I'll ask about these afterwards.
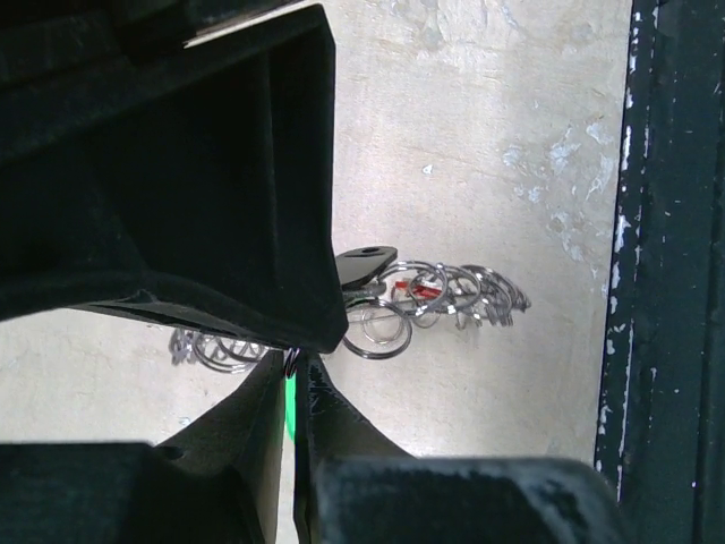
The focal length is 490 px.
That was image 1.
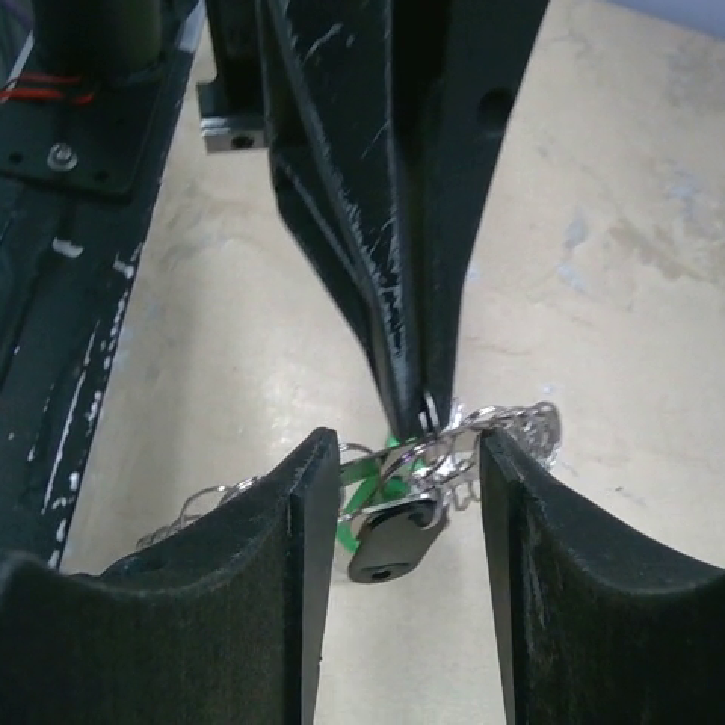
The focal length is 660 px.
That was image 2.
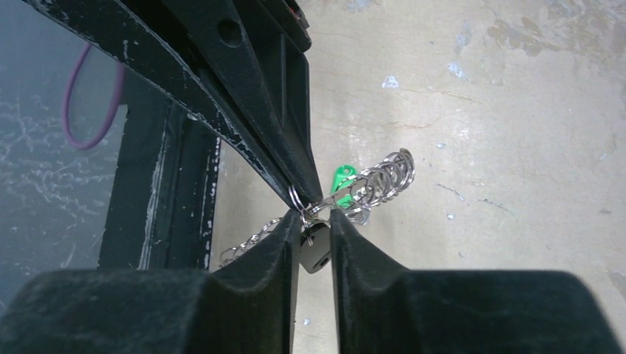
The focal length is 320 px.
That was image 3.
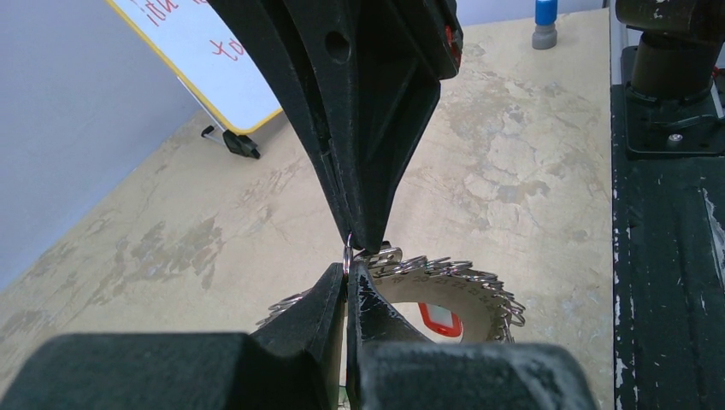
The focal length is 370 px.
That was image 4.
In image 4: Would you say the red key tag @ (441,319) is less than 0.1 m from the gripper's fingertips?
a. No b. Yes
b. Yes
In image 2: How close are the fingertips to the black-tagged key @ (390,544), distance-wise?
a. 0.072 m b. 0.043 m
b. 0.043 m
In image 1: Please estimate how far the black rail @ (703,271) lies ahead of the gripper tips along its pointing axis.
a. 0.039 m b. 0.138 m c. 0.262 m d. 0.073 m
d. 0.073 m
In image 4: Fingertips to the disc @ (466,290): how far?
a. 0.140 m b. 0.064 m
b. 0.064 m
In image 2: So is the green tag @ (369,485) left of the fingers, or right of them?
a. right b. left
b. left
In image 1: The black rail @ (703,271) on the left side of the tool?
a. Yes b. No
b. No
